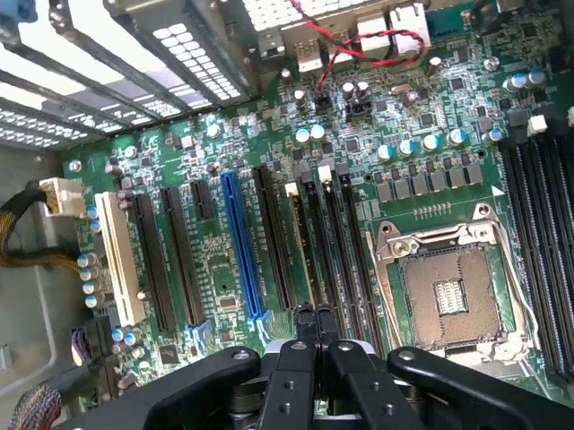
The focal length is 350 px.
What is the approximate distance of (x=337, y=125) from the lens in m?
0.215

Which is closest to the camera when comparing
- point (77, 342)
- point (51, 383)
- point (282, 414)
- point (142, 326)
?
point (282, 414)

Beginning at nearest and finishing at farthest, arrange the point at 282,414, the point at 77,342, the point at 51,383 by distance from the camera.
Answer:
the point at 282,414, the point at 51,383, the point at 77,342

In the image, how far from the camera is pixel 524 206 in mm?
196

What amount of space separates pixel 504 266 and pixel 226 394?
18.0 centimetres

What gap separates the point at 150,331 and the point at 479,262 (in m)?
0.212

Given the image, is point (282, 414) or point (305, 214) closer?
point (282, 414)

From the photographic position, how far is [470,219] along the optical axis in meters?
0.205

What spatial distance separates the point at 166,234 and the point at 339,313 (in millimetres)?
122

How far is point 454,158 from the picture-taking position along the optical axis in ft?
0.676

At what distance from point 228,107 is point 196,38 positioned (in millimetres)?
86

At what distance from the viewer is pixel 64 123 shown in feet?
0.648

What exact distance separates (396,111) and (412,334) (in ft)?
0.439

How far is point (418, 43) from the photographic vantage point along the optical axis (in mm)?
179

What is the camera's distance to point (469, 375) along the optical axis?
0.092 meters

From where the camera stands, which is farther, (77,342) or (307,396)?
(77,342)

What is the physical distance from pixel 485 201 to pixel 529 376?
0.104 meters

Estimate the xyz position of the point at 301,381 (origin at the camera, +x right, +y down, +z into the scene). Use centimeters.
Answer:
(0.4, 4.0, 8.6)

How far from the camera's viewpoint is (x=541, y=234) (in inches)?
7.75

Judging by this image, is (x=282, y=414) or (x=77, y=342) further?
(x=77, y=342)

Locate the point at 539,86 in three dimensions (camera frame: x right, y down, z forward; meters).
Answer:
(0.144, -0.076, 0.199)

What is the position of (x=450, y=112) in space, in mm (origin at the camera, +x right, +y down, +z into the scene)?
(97, -63, 206)

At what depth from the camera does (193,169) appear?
0.749 feet
